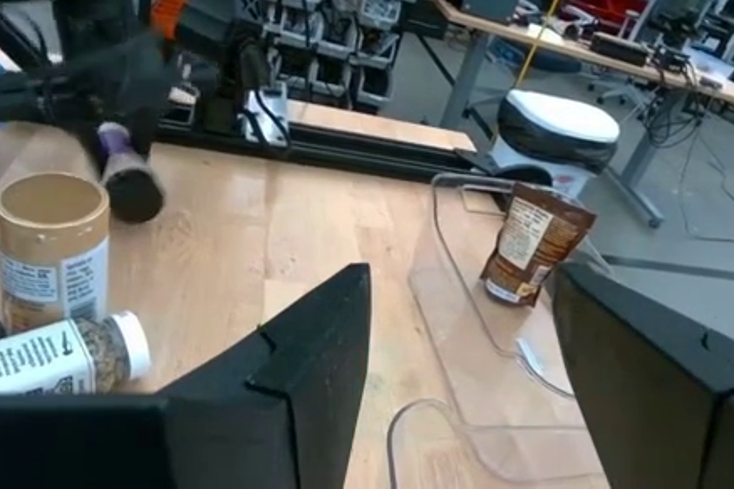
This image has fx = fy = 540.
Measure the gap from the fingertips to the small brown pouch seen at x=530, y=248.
412 mm

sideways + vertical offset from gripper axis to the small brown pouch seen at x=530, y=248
right: 103 mm / down: 174 mm

